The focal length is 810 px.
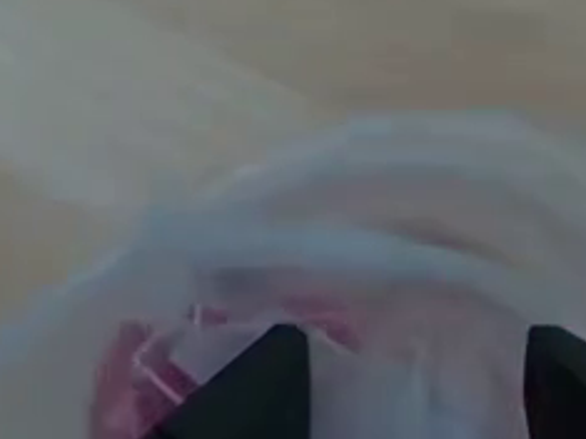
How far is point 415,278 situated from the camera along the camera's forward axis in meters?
0.147

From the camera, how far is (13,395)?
17.0 centimetres

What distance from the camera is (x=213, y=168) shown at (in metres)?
0.158

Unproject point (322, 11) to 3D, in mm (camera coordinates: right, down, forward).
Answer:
(6, -39, 151)

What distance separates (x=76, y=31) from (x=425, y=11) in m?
0.068

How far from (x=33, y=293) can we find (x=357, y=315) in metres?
0.067

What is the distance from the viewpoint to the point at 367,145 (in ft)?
0.495

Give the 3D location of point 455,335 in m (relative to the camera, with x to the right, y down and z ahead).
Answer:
(0.030, 0.021, 0.147)

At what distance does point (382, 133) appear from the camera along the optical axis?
5.91 inches

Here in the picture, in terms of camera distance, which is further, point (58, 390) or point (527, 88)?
point (58, 390)

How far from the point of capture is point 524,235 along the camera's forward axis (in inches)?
5.74

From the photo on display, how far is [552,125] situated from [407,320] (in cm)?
4.4

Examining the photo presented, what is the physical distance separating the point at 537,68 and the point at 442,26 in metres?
0.019

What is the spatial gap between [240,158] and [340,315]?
0.035m

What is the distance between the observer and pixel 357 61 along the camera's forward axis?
0.150 meters

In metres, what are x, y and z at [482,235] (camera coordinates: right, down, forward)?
(0.035, 0.003, 0.146)

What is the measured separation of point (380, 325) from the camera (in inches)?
5.85

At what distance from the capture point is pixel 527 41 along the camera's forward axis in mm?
143

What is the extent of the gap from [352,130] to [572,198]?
0.042 metres
